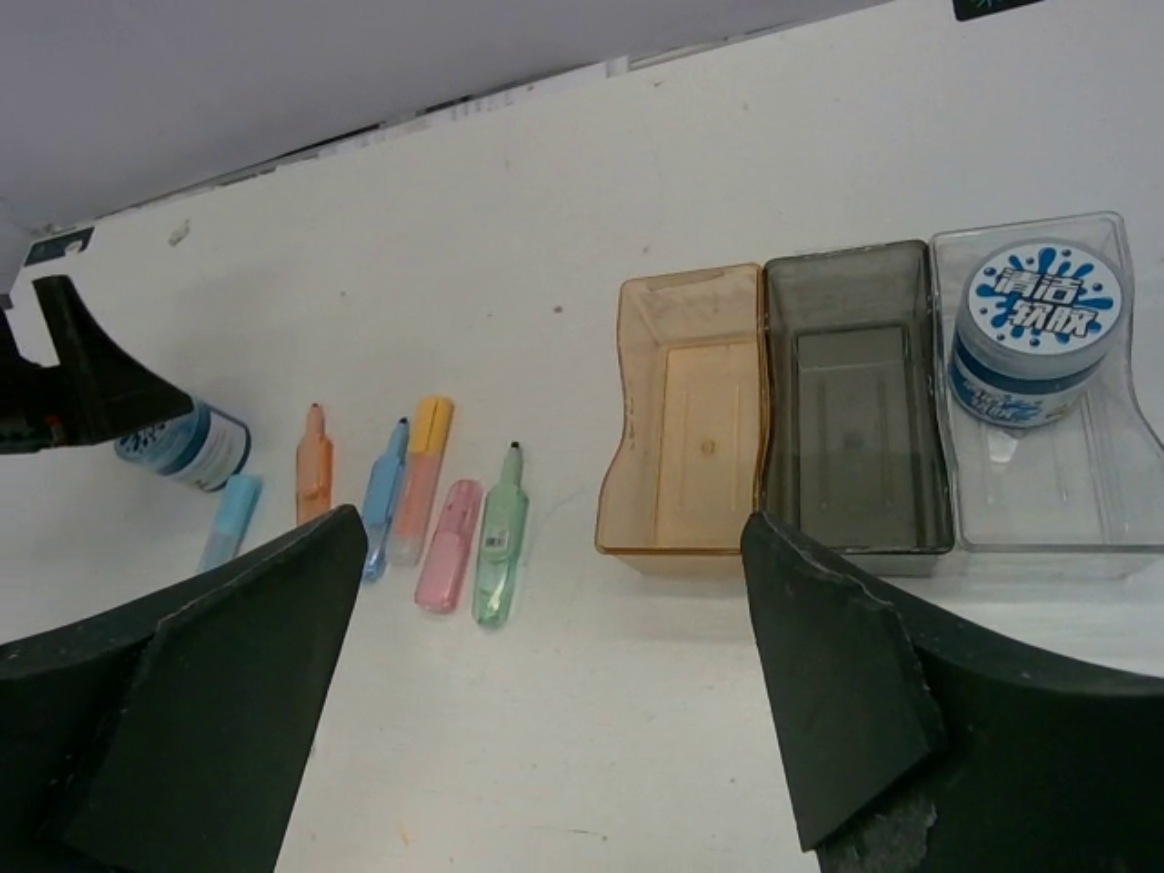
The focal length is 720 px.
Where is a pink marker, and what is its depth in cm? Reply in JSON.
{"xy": [442, 577], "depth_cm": 44.4}
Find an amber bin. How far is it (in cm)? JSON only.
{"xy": [681, 486], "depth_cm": 41.9}
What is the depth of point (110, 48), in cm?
63.4
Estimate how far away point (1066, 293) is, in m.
0.308
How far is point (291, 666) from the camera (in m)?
0.114
